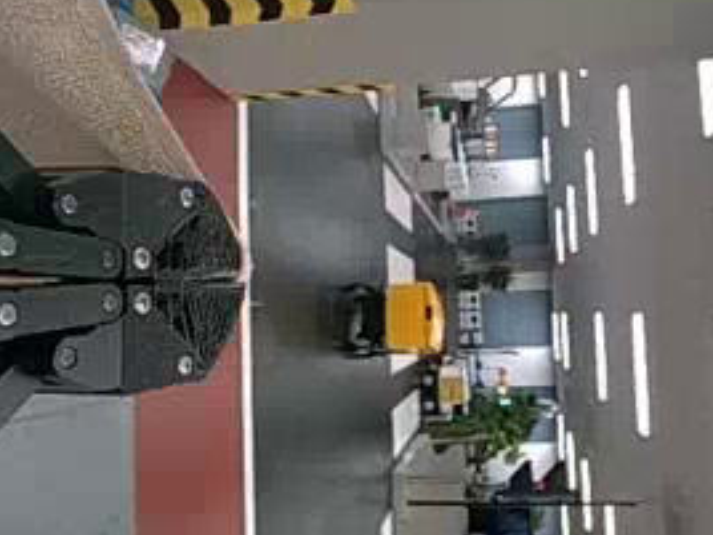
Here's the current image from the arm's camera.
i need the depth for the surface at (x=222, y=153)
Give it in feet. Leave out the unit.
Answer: 9.3
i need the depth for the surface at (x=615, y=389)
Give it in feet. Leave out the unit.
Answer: 22.5
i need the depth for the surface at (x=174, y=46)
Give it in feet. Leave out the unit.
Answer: 7.7
